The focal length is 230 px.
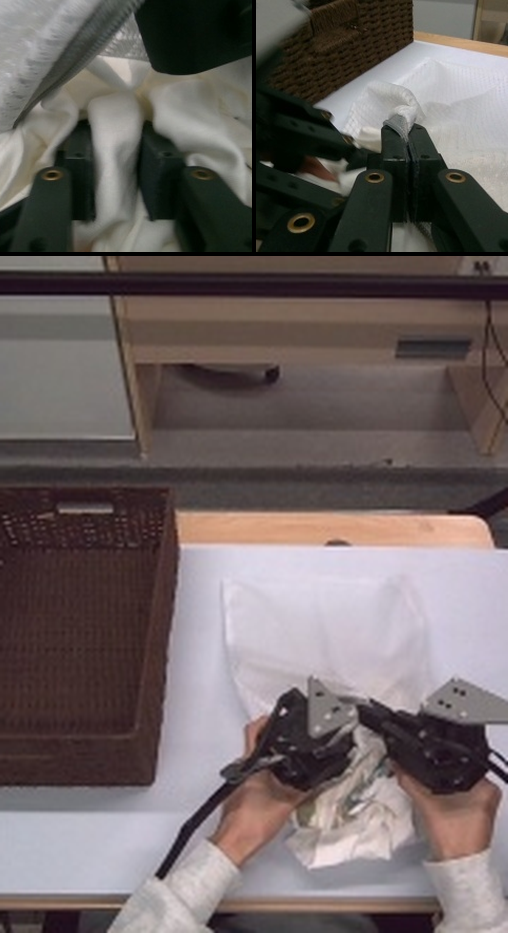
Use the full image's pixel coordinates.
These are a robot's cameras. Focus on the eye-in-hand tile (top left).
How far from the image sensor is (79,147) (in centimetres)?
8.0

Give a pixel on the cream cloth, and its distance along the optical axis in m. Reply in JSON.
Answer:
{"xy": [115, 120], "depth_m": 0.091}

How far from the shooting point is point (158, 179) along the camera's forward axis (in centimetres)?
7.6

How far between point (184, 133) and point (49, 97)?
0.181 ft

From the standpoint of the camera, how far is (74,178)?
0.074 metres

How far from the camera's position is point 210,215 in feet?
0.193

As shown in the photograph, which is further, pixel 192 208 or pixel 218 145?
pixel 218 145

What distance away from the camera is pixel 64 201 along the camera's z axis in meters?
0.058

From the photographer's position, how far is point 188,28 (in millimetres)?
81

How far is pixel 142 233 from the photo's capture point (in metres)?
0.080

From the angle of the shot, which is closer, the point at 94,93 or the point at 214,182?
the point at 214,182

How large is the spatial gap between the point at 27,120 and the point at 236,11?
86 mm

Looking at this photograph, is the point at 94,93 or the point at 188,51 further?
the point at 94,93

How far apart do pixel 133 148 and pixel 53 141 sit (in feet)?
0.105

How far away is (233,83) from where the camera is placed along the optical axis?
0.101 meters

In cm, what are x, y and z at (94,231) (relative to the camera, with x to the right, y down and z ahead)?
(-1.1, 3.6, 7.7)

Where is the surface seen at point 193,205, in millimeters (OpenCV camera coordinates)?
(18, 21, 65)

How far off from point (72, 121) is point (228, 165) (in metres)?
0.059
